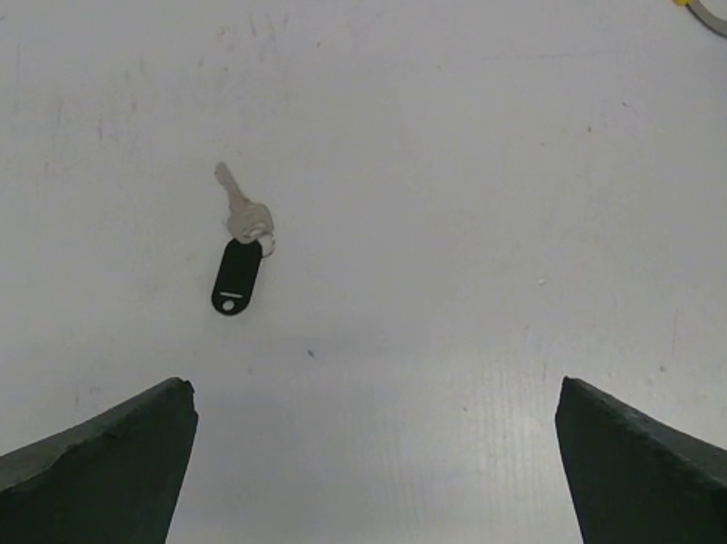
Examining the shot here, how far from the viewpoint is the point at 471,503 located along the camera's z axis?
31.4 cm

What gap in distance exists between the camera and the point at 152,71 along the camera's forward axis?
379 mm

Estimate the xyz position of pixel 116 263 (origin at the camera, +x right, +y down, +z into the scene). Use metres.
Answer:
(-0.142, -0.004, 0.352)

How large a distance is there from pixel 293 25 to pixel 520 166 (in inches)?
6.44

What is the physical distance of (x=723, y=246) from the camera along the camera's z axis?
0.34 meters

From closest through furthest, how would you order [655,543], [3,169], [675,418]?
1. [655,543]
2. [675,418]
3. [3,169]

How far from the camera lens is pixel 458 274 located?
13.50 inches

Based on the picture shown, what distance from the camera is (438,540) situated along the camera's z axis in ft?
1.02

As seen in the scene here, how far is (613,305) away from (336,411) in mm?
165

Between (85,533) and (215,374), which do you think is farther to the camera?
(215,374)

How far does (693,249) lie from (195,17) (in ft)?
1.08

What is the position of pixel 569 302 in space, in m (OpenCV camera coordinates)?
(0.116, 0.017, 0.337)

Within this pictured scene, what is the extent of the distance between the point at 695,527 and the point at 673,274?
0.954 feet

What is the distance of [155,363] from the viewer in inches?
13.28

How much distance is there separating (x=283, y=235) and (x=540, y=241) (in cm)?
14.7

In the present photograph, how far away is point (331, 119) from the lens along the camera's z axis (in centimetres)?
36.7

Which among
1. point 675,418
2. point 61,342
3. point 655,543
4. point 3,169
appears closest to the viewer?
point 655,543

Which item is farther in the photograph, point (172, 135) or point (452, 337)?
point (172, 135)

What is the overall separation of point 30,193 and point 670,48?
0.39 m

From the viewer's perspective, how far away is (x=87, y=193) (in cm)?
36.2

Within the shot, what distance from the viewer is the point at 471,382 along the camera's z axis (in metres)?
0.33

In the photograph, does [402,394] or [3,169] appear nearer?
[402,394]

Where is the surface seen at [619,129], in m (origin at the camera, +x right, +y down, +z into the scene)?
(0.151, -0.084, 0.359)
